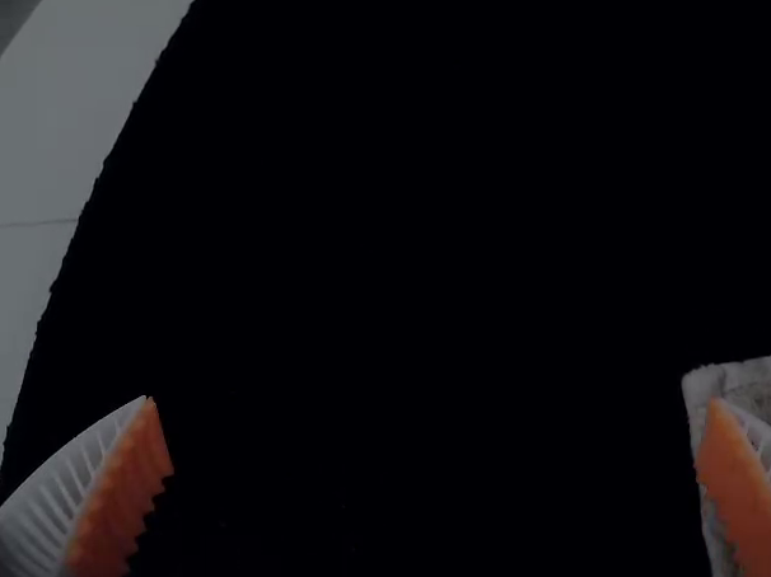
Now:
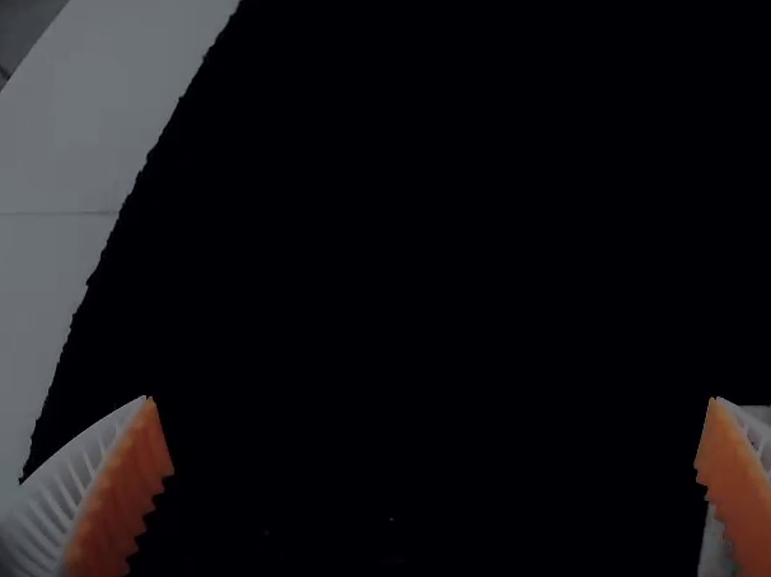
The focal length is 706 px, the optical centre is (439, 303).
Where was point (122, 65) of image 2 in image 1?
[81, 73]
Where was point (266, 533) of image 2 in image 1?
[225, 526]
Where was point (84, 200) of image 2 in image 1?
[47, 208]
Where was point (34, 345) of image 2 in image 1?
[4, 353]
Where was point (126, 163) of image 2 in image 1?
[85, 170]
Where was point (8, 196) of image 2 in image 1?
out of view
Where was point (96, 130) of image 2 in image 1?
[56, 139]
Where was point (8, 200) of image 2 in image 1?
out of view
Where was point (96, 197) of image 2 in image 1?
[57, 205]
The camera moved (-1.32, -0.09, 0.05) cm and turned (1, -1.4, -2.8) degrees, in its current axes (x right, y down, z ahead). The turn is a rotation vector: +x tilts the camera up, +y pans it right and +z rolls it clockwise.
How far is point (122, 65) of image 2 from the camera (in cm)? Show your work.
In image 1: (81, 73)
Lens distortion: too large to triangulate
Depth ≈ 38.8 cm
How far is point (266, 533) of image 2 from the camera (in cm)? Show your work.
In image 1: (225, 526)
Lens distortion: too large to triangulate
Depth ≈ 21.6 cm
